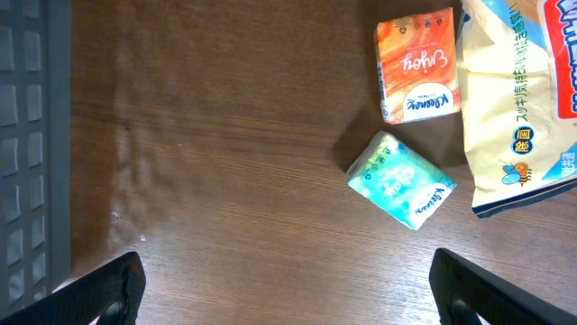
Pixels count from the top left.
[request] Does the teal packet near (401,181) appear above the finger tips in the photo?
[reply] yes
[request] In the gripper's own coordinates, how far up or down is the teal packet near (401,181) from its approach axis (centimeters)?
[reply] 4.5 cm down
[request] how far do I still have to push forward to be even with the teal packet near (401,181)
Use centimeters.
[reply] 13.4 cm
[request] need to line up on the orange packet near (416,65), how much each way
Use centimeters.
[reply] 9.3 cm to the right, 4.3 cm up
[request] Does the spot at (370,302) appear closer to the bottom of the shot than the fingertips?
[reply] yes
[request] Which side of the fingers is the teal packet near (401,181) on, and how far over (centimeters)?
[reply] 9.1 cm to the right
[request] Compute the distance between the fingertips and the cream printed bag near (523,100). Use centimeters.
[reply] 22.3 cm
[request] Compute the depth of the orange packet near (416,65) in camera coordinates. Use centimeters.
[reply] 21.3 cm
